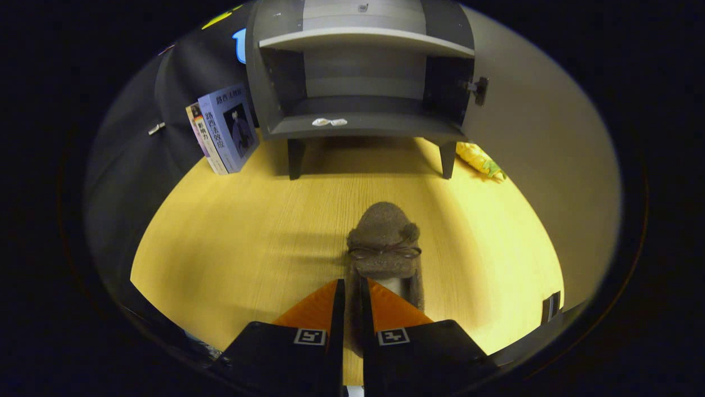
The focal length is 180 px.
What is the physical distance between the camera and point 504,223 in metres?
0.269

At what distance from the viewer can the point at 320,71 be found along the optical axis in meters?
0.403

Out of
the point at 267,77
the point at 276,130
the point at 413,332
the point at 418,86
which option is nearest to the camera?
the point at 413,332

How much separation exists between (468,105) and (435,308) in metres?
0.361

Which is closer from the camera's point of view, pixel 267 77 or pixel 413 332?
pixel 413 332

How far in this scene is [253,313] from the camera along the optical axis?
0.176 metres

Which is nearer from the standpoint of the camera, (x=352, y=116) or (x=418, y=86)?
(x=352, y=116)

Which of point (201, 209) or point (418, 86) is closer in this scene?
point (201, 209)

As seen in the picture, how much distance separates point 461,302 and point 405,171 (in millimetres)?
300

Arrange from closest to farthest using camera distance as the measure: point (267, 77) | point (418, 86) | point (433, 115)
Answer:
point (267, 77) < point (433, 115) < point (418, 86)

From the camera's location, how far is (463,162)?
41.0 centimetres

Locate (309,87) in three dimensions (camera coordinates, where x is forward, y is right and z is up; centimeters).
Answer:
(44.1, -12.8, 37.6)

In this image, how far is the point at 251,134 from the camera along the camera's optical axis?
44.1 centimetres

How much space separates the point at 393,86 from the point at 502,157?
0.413 m

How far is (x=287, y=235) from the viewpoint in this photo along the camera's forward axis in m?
0.271

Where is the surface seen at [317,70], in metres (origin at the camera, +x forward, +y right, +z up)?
(0.401, -0.101, 0.420)

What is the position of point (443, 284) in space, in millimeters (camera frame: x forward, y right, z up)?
(209, 126, -136)

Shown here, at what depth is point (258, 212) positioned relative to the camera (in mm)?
304

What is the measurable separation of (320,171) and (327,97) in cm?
26.5

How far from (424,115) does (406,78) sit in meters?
0.223

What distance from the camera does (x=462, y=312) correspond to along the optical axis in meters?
0.174

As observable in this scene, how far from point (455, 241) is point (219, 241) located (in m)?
0.398

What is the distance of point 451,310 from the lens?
0.179 metres
